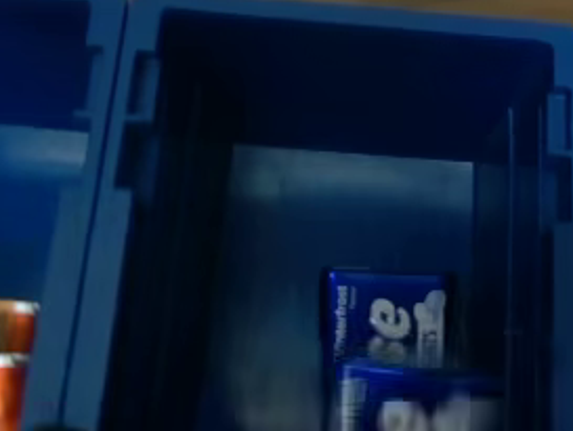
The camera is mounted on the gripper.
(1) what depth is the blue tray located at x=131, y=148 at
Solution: 15 centimetres
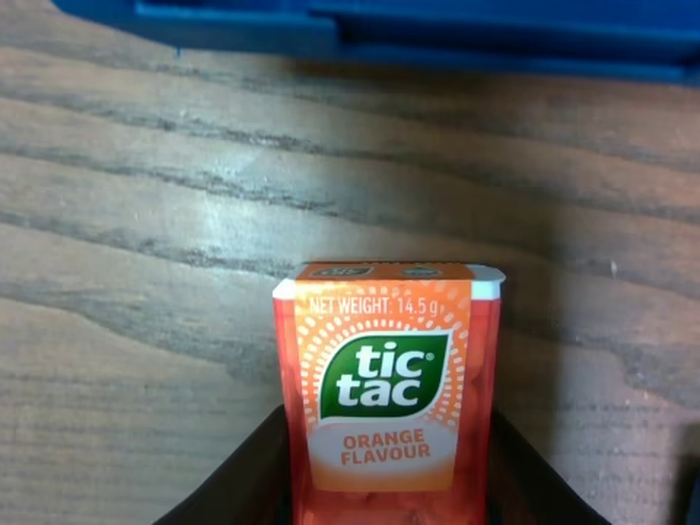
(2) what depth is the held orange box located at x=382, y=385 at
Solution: 8 centimetres
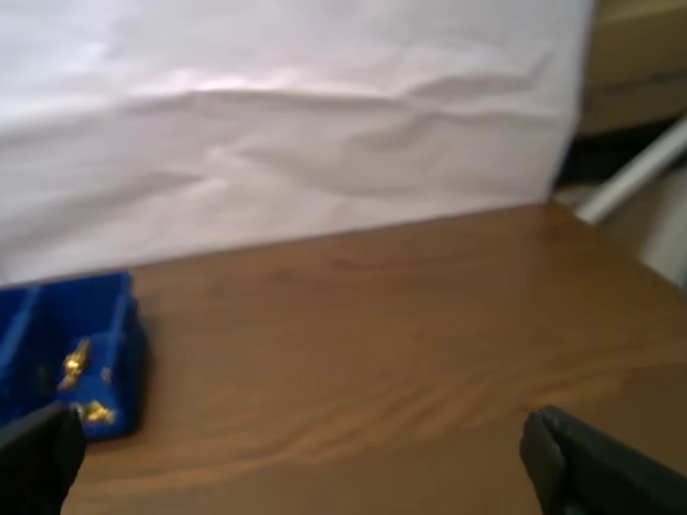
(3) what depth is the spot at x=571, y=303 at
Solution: 57 centimetres
